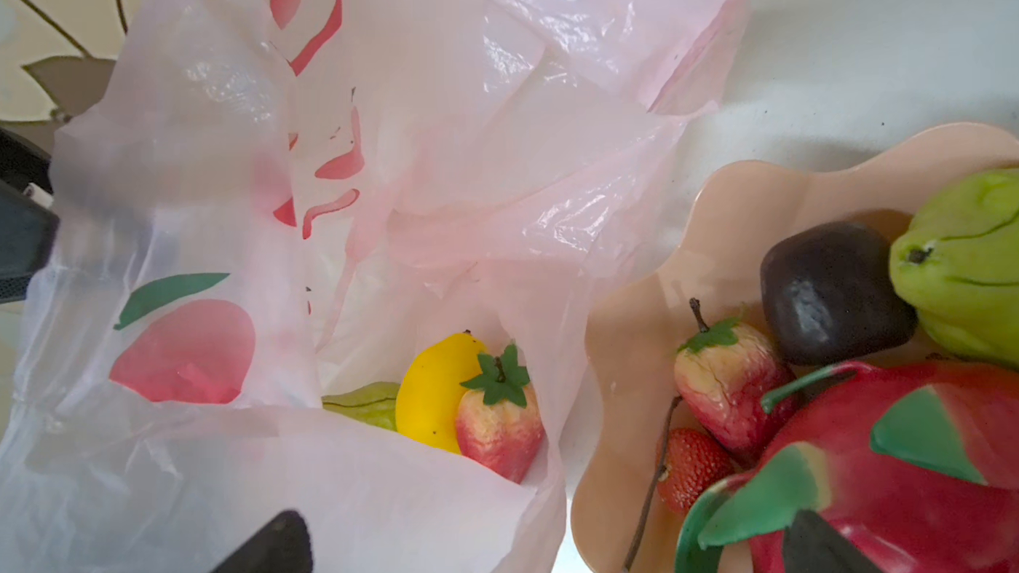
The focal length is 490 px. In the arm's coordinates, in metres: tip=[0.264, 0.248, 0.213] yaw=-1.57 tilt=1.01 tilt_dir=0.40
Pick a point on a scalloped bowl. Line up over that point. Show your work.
Scalloped bowl: at (631, 304)
Spot straight below the gripper: (705, 519)
Gap right in the image: about -0.029 m
Gap up in the image: about 0.095 m
Image right, in the arm's axes = (cos(yaw), sin(yaw)) = (cos(-1.57), sin(-1.57)) = (0.001, -1.000)
Image up, in the arm's axes = (-sin(yaw), cos(yaw)) = (1.000, 0.001)
Move = gap right * image right + gap up * image up = -0.029 * (0.001, -1.000) + 0.095 * (1.000, 0.001) = (0.095, 0.029) m
Target = tip + move = (0.264, 0.248) + (0.095, 0.029) = (0.359, 0.277) m
Length of the move = sqrt(0.095^2 + 0.029^2) = 0.099 m
Lined up to begin with (within 0.02 m)? 0.099 >= 0.02, so no
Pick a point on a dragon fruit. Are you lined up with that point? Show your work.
Dragon fruit: at (964, 485)
Spot straight below the gripper: (705, 519)
Gap right in the image: about 0.081 m
Gap up in the image: about 0.009 m
Image right, in the arm's axes = (cos(yaw), sin(yaw)) = (cos(-1.57), sin(-1.57)) = (0.001, -1.000)
Image up, in the arm's axes = (-sin(yaw), cos(yaw)) = (1.000, 0.001)
Move = gap right * image right + gap up * image up = 0.081 * (0.001, -1.000) + 0.009 * (1.000, 0.001) = (0.009, -0.081) m
Target = tip + move = (0.264, 0.248) + (0.009, -0.081) = (0.273, 0.167) m
Length of the move = sqrt(0.009^2 + (-0.081)^2) = 0.081 m
Lined up (within 0.02 m)? 0.081 >= 0.02, so no
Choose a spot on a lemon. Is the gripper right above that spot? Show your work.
Lemon: at (429, 388)
Spot straight below the gripper: (705, 519)
Gap right in the image: about -0.171 m
Gap up in the image: about 0.069 m
Image right, in the arm's axes = (cos(yaw), sin(yaw)) = (cos(-1.57), sin(-1.57)) = (0.001, -1.000)
Image up, in the arm's axes = (-sin(yaw), cos(yaw)) = (1.000, 0.001)
Move = gap right * image right + gap up * image up = -0.171 * (0.001, -1.000) + 0.069 * (1.000, 0.001) = (0.069, 0.171) m
Target = tip + move = (0.264, 0.248) + (0.069, 0.171) = (0.333, 0.419) m
Length of the move = sqrt(0.069^2 + 0.171^2) = 0.184 m
Lined up (within 0.02 m)? 0.184 >= 0.02, so no
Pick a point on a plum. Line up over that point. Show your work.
Plum: at (829, 293)
Spot straight below the gripper: (705, 519)
Gap right in the image: about 0.060 m
Gap up in the image: about 0.079 m
Image right, in the arm's axes = (cos(yaw), sin(yaw)) = (cos(-1.57), sin(-1.57)) = (0.001, -1.000)
Image up, in the arm's axes = (-sin(yaw), cos(yaw)) = (1.000, 0.001)
Move = gap right * image right + gap up * image up = 0.060 * (0.001, -1.000) + 0.079 * (1.000, 0.001) = (0.079, -0.060) m
Target = tip + move = (0.264, 0.248) + (0.079, -0.060) = (0.343, 0.188) m
Length of the move = sqrt(0.079^2 + (-0.060)^2) = 0.099 m
Lined up to begin with (within 0.02 m)? 0.099 >= 0.02, so no
